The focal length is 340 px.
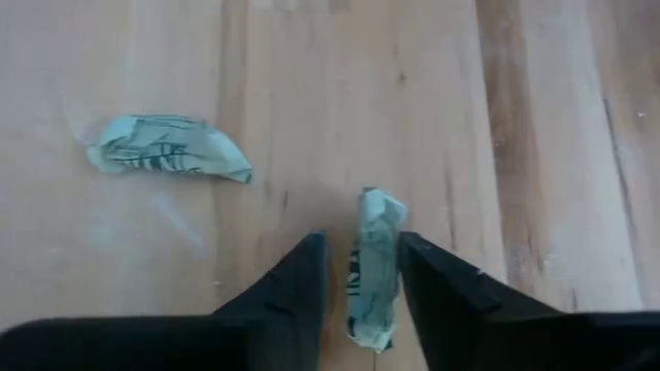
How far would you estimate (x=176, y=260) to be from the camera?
0.10 m

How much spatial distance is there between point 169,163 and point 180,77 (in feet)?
0.10

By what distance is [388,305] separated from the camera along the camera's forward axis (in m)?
0.09

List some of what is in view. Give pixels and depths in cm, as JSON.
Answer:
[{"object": "crumpled packet", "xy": [373, 269], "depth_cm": 8.6}]

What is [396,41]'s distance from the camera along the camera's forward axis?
4.56 inches

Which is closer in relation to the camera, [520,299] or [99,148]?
[520,299]

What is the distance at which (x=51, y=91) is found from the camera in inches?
4.19

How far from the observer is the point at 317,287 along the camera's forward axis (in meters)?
0.08

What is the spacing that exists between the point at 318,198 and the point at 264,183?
0.02 metres

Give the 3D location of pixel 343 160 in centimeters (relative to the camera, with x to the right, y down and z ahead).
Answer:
(0.4, -0.9, 10.8)

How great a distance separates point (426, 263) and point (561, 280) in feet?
0.18

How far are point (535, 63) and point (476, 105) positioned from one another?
0.03m

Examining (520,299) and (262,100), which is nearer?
(520,299)

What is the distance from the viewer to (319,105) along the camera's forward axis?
0.11 m

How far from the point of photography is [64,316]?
0.10m

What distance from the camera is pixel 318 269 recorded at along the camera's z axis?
0.271 ft

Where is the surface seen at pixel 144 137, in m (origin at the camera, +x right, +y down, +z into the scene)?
(-0.056, -0.015, 0.099)
